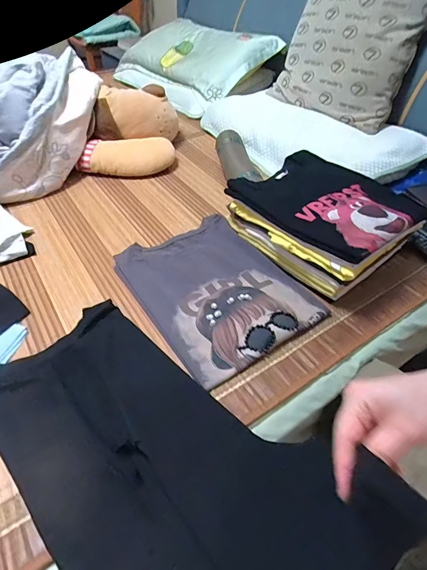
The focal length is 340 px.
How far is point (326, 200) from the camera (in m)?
0.683
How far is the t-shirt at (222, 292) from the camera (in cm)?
66.5
